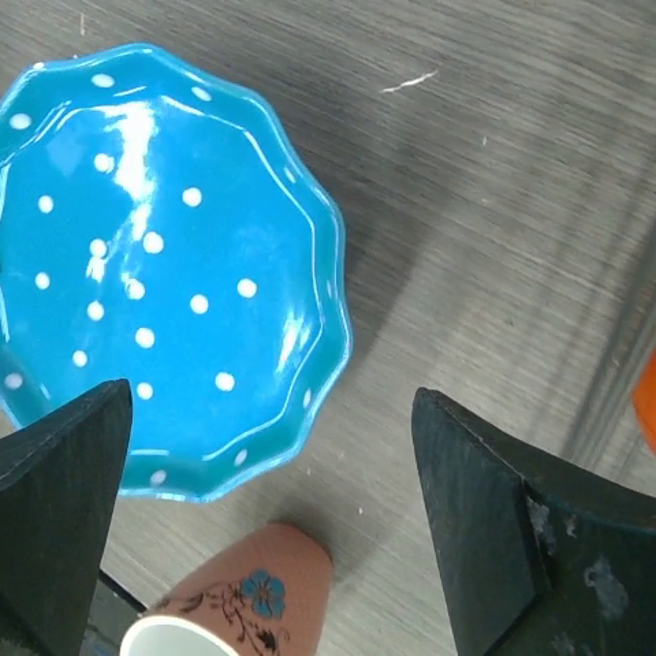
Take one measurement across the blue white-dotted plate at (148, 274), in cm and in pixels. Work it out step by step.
Physical size: about 19.2 cm
Opposite edges: (110, 49), (192, 502)
Size in pixels = sqrt((192 - 110)^2 + (502 - 49)^2) = 460 px
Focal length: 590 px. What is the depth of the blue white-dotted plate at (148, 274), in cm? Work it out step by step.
Depth = focal length * physical size / size in pixels = 590 * 19.2 / 460 = 24.6 cm
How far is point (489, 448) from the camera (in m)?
0.100
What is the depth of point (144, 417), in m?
0.280
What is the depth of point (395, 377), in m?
0.292
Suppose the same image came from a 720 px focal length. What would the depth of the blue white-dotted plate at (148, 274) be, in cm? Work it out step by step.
Depth = focal length * physical size / size in pixels = 720 * 19.2 / 460 = 30.1 cm
